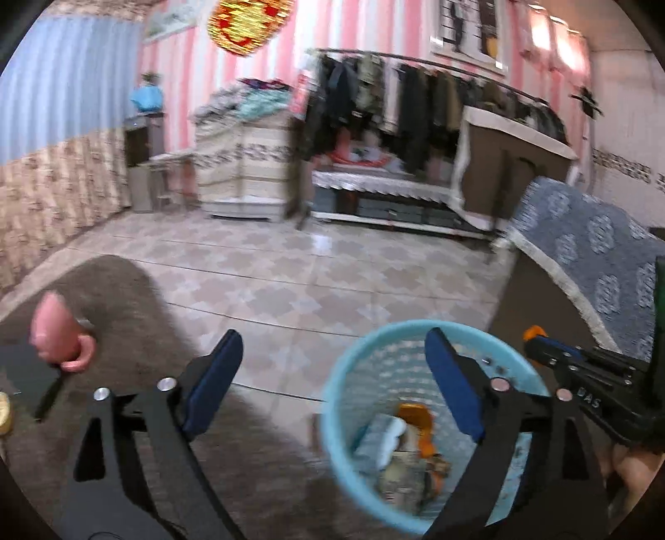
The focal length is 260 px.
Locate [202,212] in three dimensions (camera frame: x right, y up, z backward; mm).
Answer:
(-1181, 476, -2097)

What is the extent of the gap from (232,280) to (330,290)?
0.492 m

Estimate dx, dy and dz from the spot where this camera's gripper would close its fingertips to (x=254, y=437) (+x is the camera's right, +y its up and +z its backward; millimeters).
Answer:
(-61, -101, -31)

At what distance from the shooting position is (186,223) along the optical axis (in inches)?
73.71

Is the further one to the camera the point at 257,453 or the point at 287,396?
the point at 287,396

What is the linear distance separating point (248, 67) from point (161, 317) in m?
2.384

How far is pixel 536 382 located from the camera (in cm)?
20.0

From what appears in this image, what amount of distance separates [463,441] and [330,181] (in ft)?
5.788

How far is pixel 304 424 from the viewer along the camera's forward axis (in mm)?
624

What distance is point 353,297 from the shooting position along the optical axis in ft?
3.881

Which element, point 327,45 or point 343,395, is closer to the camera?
point 343,395

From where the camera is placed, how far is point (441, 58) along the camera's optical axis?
1515 millimetres

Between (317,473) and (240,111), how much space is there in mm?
1913

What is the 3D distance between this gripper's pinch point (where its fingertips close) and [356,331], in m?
0.888

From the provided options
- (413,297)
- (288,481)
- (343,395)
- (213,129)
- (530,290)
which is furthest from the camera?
(213,129)

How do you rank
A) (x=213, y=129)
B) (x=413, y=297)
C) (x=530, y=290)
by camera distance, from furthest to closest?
1. (x=213, y=129)
2. (x=413, y=297)
3. (x=530, y=290)

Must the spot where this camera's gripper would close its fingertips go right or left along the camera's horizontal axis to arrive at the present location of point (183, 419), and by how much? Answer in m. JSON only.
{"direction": "left", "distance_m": 0.045}

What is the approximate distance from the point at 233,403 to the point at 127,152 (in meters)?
2.922

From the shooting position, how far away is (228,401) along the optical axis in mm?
190

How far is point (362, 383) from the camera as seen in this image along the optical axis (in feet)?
0.904

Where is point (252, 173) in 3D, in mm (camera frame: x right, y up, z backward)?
(-578, 663, -1730)

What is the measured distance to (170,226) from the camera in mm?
1810

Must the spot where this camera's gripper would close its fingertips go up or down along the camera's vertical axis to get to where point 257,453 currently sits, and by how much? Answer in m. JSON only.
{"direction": "down", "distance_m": 0.107}

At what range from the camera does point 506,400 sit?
0.207 feet

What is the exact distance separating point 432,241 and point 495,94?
1240mm

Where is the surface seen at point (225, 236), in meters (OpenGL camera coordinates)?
(-0.738, 0.198, -1.671)

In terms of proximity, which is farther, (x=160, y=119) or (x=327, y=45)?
(x=160, y=119)
